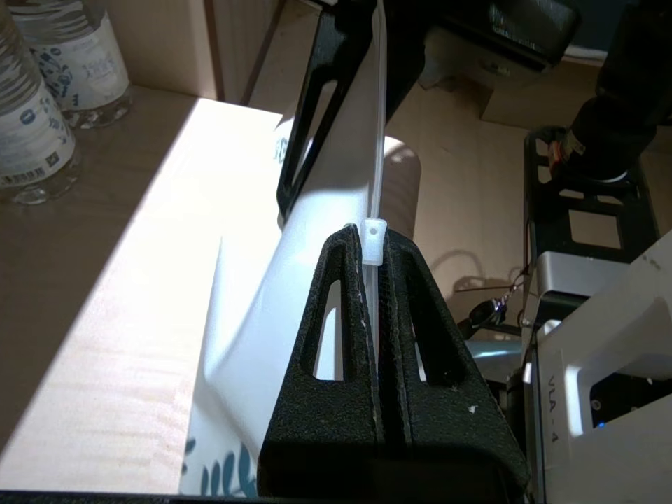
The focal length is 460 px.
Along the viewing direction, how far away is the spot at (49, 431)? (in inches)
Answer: 10 inches
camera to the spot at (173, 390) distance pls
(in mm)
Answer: 269 millimeters
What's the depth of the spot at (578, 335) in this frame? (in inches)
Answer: 16 inches
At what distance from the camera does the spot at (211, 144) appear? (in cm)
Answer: 38 centimeters
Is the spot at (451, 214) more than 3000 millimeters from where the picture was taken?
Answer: no
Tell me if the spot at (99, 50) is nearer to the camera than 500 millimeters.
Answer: yes
